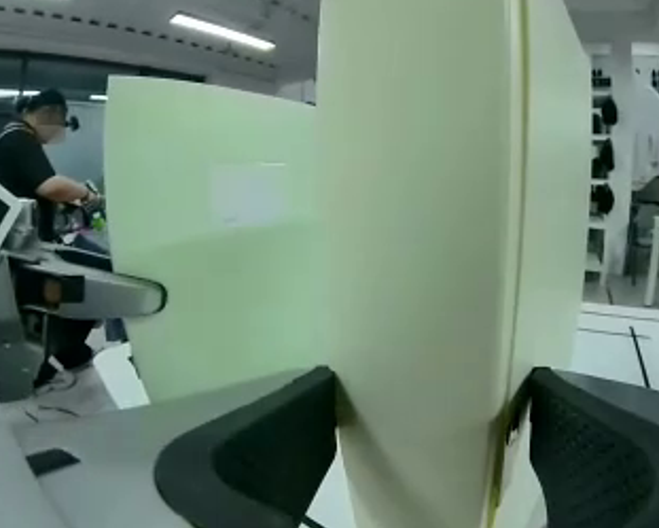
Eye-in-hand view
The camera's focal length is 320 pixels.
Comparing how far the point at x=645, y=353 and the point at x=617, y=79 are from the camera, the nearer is the point at x=645, y=353.
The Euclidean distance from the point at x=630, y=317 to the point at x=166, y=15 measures 4.6 m.
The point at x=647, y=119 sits 2.9 m from the camera.
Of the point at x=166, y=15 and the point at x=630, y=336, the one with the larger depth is the point at x=166, y=15.
